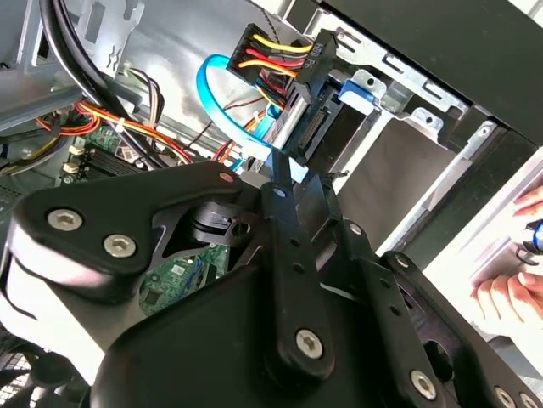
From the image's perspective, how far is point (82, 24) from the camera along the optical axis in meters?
0.232

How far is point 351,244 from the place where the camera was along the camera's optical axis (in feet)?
0.371

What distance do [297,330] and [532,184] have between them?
399 millimetres

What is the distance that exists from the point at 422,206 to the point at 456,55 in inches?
2.91

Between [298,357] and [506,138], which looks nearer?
[298,357]

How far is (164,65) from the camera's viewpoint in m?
0.301

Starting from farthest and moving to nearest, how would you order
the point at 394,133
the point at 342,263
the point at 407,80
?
1. the point at 394,133
2. the point at 407,80
3. the point at 342,263

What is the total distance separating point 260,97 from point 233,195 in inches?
8.91

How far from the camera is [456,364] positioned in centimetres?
8.7

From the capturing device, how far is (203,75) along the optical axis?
16.4cm

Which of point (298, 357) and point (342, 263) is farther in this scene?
point (342, 263)

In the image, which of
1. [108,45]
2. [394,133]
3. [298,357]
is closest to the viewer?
[298,357]

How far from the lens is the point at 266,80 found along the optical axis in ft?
0.643

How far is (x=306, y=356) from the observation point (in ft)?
0.203

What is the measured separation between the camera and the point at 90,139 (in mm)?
314

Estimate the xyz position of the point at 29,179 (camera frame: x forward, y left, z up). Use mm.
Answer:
(325, 236, 22)

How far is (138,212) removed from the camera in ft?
0.261

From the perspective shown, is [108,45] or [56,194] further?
[108,45]

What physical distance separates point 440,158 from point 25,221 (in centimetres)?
18.2

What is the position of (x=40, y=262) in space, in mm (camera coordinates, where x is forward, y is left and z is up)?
(65, 45, -12)

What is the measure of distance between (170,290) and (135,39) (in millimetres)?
268

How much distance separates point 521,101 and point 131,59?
0.291 m

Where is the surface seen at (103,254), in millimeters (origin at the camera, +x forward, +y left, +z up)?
(66, 33, -10)
